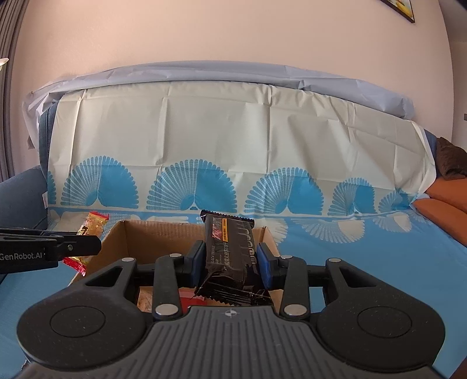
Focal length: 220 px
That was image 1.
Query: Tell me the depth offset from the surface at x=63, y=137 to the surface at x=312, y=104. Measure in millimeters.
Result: 137
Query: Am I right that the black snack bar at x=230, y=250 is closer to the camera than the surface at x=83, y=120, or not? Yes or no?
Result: yes
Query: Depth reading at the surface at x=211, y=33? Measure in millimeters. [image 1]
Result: 670
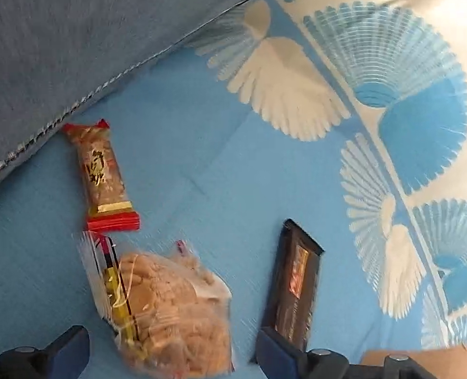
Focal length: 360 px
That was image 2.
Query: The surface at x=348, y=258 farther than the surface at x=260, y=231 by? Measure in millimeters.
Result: 91
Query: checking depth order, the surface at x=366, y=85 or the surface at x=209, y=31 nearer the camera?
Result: surface at x=209, y=31
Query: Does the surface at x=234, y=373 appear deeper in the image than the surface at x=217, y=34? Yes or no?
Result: no
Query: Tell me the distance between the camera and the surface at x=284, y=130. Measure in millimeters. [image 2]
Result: 358
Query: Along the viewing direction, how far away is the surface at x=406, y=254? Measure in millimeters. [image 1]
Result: 491
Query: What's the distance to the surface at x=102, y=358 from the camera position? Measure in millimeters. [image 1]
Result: 33
